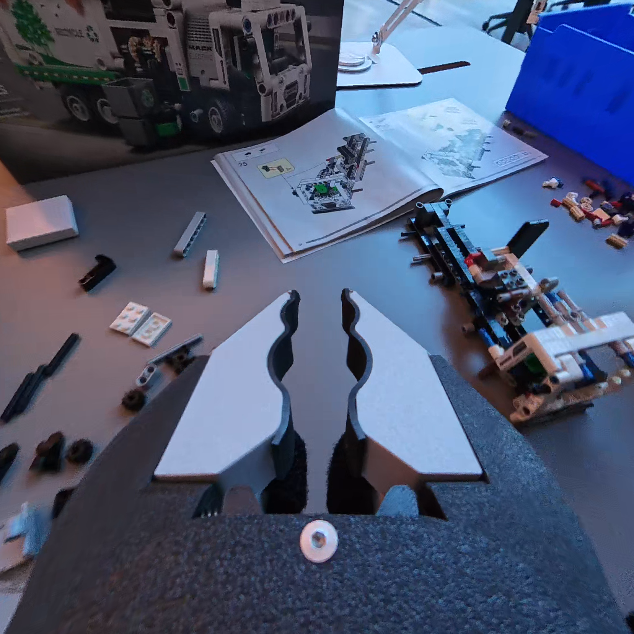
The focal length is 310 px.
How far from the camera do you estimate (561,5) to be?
10.638 ft

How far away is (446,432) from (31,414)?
0.815 feet

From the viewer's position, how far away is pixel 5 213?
29.4 centimetres

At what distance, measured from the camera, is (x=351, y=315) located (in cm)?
12.6

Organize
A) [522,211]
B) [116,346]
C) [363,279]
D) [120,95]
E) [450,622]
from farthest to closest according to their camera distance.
1. [522,211]
2. [120,95]
3. [363,279]
4. [116,346]
5. [450,622]

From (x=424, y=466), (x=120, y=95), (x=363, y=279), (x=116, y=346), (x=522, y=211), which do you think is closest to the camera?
(x=424, y=466)

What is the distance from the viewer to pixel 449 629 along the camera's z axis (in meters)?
0.039

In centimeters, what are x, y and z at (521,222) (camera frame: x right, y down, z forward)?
(21.8, -9.9, 32.8)

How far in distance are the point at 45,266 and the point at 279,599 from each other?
32.2cm

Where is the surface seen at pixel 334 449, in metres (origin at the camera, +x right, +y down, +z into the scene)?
(0.011, 0.085, 0.194)

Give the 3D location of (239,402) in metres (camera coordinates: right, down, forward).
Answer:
(-0.020, 0.022, 0.079)

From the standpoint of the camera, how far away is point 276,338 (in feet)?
0.337

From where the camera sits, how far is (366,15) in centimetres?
301.1

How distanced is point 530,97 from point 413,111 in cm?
16.2

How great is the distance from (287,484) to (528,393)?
0.531 ft

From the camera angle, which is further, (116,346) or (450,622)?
(116,346)

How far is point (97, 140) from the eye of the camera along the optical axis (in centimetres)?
31.7

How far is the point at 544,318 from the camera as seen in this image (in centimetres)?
22.6

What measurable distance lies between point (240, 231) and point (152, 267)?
0.083 metres

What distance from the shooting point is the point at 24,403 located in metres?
0.198

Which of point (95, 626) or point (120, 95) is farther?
point (120, 95)

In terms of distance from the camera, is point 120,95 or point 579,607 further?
point 120,95
